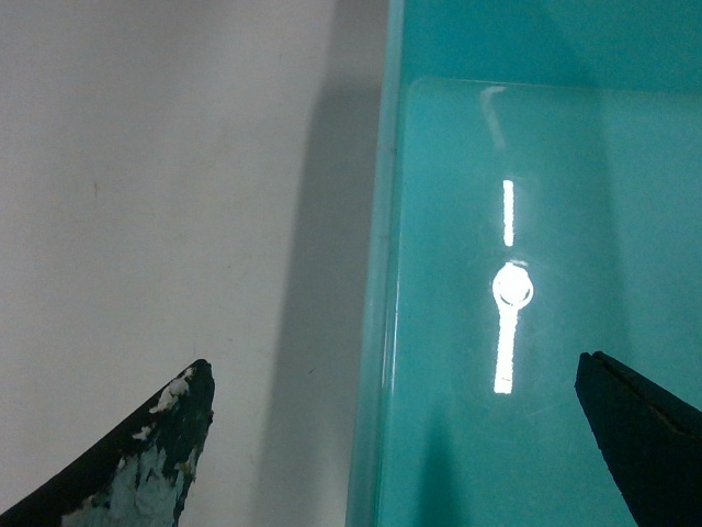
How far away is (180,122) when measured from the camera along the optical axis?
0.211 meters

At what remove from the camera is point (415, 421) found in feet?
0.531

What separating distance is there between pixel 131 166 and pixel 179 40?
0.079 meters

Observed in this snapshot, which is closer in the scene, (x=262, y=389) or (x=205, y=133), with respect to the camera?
(x=262, y=389)

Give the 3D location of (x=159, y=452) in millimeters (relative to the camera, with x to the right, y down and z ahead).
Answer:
(-35, 31, 76)

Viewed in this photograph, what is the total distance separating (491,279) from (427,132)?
7.6cm

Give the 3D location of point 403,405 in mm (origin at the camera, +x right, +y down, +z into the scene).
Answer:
(16, 49, 163)

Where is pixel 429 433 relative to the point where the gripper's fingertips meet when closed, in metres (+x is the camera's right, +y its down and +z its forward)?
(0.017, 0.036, 0.060)

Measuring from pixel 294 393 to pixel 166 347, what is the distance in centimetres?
5.4

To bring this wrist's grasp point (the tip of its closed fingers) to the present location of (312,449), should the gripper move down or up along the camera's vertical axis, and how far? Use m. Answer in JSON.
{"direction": "down", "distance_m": 0.041}

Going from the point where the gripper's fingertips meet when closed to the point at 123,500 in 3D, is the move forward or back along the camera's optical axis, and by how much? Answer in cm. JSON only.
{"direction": "back", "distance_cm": 3.3}

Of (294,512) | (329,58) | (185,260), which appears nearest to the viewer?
(294,512)

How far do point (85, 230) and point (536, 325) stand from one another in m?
0.193

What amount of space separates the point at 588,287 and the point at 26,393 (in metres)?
0.225

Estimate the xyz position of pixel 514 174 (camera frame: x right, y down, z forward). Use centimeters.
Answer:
(6.9, -4.5, 19.8)

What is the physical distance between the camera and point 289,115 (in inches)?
8.32

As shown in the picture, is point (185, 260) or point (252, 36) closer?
point (185, 260)

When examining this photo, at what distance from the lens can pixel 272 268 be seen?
0.184 m

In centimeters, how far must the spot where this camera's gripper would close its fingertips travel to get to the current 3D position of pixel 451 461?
7.7

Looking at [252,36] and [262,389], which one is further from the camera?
[252,36]

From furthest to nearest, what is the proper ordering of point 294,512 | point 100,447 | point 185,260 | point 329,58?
1. point 329,58
2. point 185,260
3. point 294,512
4. point 100,447

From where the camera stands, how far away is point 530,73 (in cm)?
20.7

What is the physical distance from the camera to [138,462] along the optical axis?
0.070 m

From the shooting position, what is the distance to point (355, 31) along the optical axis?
9.03 inches

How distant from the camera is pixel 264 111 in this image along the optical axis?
0.212 metres

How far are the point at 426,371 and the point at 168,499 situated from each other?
10.6 cm

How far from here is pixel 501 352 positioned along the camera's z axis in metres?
0.170
